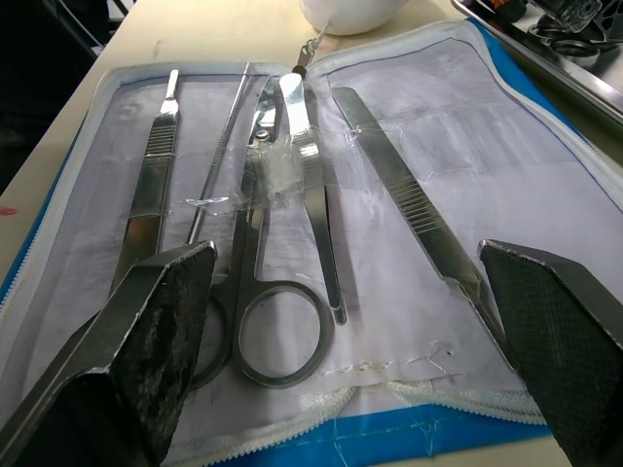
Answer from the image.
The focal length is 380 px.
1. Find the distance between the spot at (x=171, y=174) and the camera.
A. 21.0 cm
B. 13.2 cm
B
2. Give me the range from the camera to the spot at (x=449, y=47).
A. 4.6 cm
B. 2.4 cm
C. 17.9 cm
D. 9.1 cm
C
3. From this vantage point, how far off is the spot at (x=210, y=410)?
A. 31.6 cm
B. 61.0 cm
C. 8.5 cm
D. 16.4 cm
C
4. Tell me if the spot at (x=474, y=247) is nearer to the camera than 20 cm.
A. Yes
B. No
A
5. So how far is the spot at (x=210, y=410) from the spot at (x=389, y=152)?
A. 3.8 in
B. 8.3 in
A
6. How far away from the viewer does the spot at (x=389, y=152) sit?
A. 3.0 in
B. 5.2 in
B
